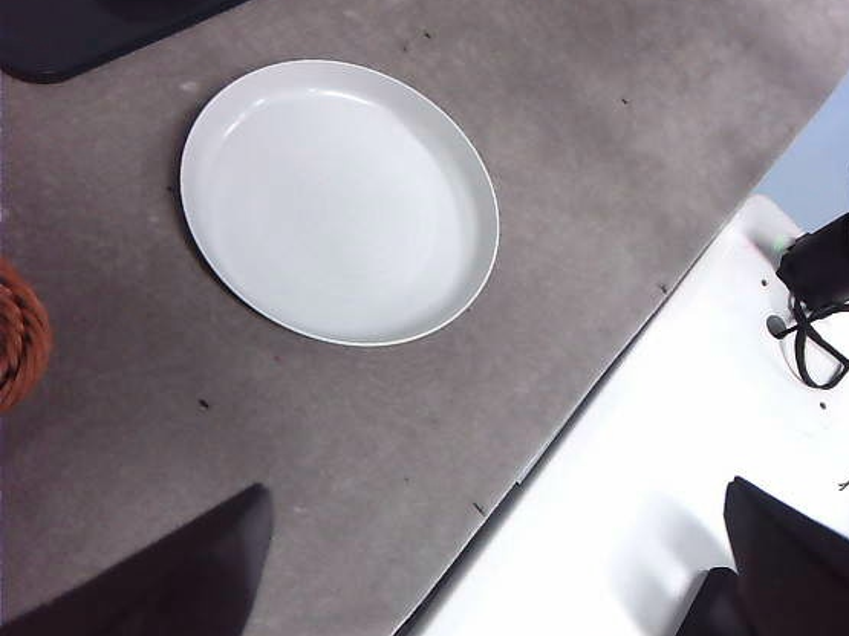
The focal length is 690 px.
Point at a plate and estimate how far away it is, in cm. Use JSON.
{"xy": [340, 201], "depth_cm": 42.2}
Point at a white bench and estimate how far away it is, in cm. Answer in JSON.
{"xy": [689, 517], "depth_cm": 45.7}
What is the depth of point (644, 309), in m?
0.497
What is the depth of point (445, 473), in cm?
39.7
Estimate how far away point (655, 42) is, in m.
0.603
